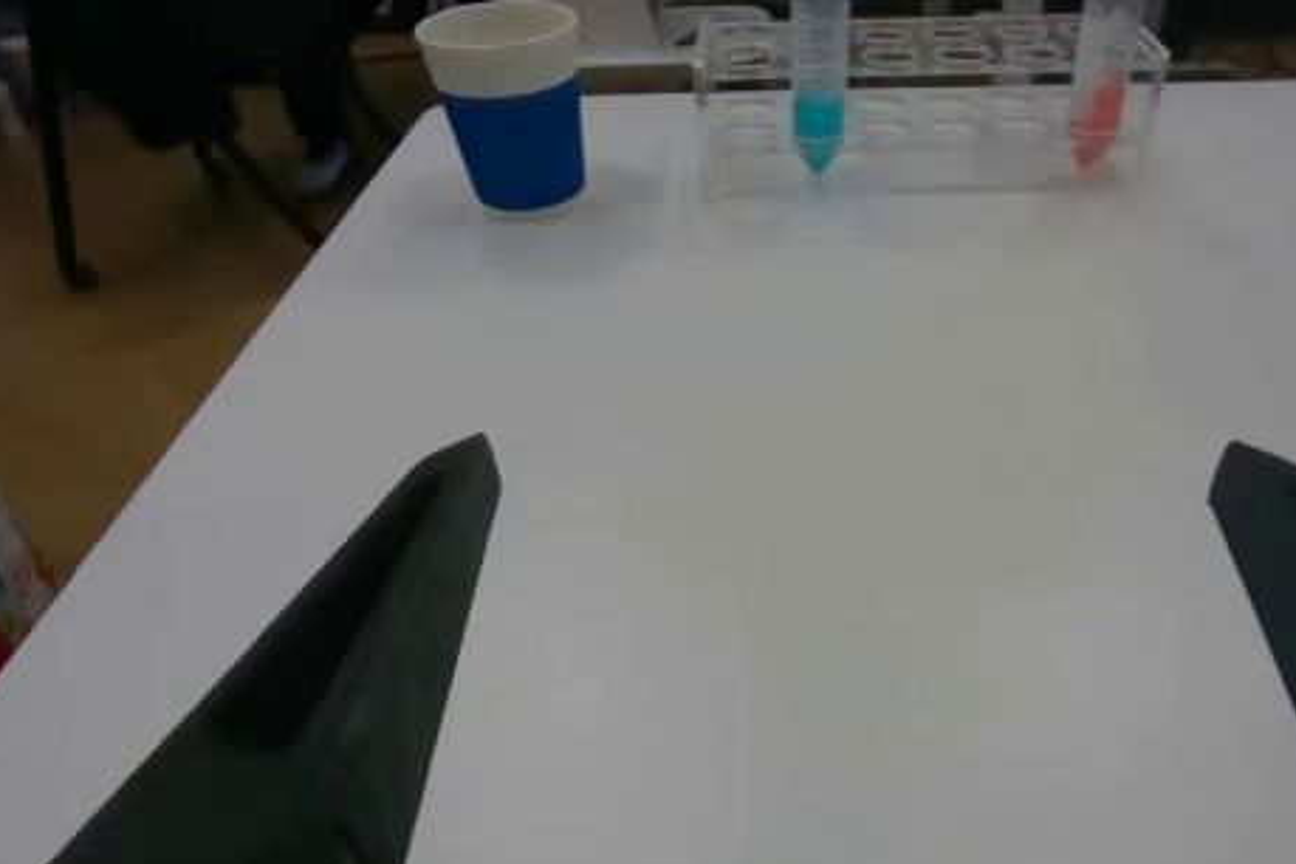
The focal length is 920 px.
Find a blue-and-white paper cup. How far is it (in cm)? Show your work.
Location: (532, 74)
Endpoints: (447, 109), (580, 103)
Size in pixels = sqrt((580 - 447)^2 + (109 - 103)^2) = 133 px
Real size ≈ 6.4 cm
Depth = focal length * real size / size in pixels = 920 * 6.4 / 133 = 44.3 cm
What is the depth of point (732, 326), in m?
0.41
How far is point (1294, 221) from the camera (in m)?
0.47
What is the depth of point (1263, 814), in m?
0.24
